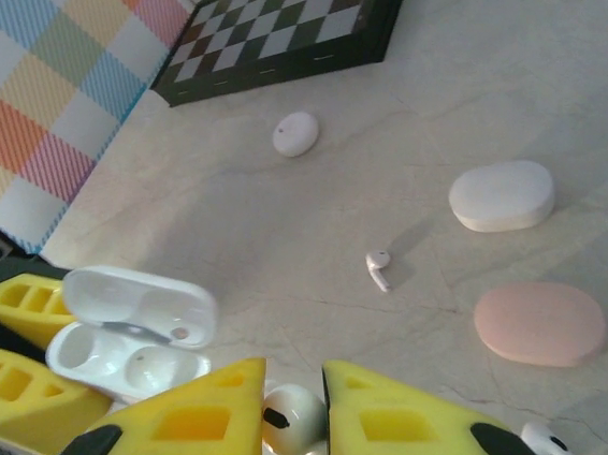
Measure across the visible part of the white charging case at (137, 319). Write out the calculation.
Real span ≈ 4.1 cm
Edge pixels: (120, 398), (147, 274)
Span in pixels = √((147 - 120)² + (398 - 274)²) = 127 px
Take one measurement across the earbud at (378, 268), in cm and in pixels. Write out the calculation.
Real span ≈ 2.5 cm
Edge pixels: (378, 250), (378, 285)
Span in pixels = 285 - 250 = 35 px
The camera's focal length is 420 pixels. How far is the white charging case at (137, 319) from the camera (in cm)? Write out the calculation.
Depth = focal length · real span / span in pixels = 420 · 4.1 / 127 = 13.6 cm
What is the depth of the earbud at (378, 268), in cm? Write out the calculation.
Depth = focal length · real span / span in pixels = 420 · 2.5 / 35 = 30.0 cm
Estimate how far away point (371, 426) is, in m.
0.069
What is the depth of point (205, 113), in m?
0.570
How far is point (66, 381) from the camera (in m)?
0.146
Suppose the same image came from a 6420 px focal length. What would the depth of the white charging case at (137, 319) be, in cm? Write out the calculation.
Depth = focal length · real span / span in pixels = 6420 · 4.1 / 127 = 207.3 cm
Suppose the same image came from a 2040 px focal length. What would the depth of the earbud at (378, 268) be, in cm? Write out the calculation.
Depth = focal length · real span / span in pixels = 2040 · 2.5 / 35 = 145.7 cm
